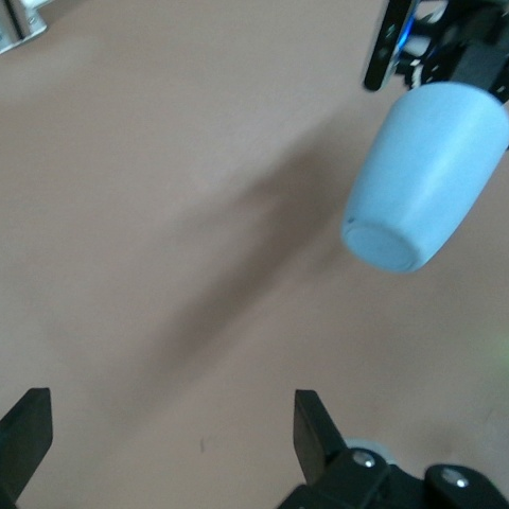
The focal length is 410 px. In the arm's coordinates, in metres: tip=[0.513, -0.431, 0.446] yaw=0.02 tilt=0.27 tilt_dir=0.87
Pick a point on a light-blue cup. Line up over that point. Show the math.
Light-blue cup: at (441, 143)
Spot straight below the gripper: (139, 335)
Gap right in the picture: about 0.138 m
Gap up in the picture: about 0.121 m
Picture right, in the arm's axes = (cos(yaw), sin(yaw)) = (cos(0.02), sin(0.02)) = (1.000, 0.020)
Picture up, in the arm's axes = (-sin(yaw), cos(yaw)) = (-0.020, 1.000)
Move = gap right * picture right + gap up * picture up = 0.138 * (1.000, 0.020) + 0.121 * (-0.020, 1.000) = (0.136, 0.124) m
New position = tip + move = (0.513, -0.431) + (0.136, 0.124) = (0.649, -0.307) m
Distance to move = sqrt(0.136^2 + 0.124^2) = 0.184 m
Lined up already (within 0.02 m)? 0.184 >= 0.02, so no
